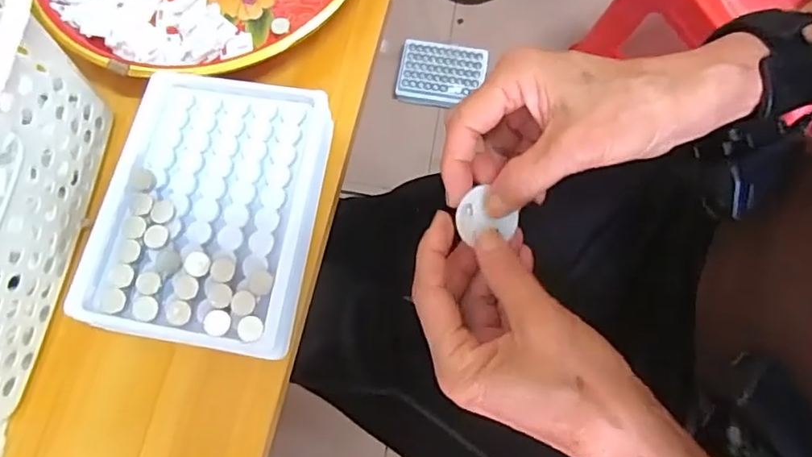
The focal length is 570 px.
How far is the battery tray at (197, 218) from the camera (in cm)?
29.1
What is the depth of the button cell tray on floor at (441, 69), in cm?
88.2
